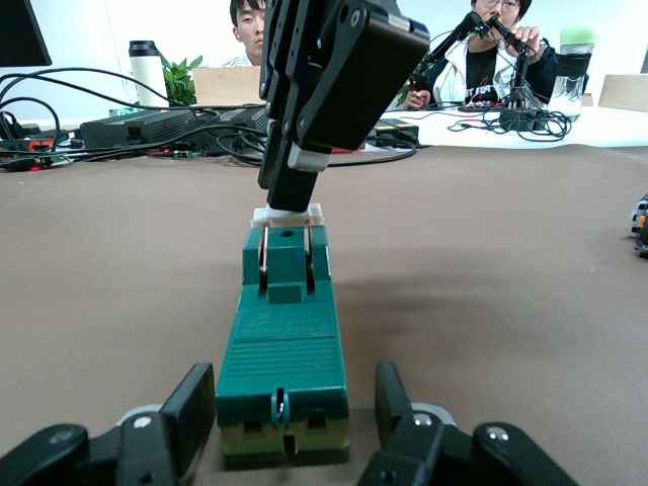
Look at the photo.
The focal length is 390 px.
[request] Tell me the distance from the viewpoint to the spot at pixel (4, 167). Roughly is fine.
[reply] 23in
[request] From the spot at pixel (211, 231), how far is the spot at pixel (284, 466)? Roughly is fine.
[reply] 9in
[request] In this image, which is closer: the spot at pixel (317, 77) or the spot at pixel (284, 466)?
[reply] The spot at pixel (284, 466)
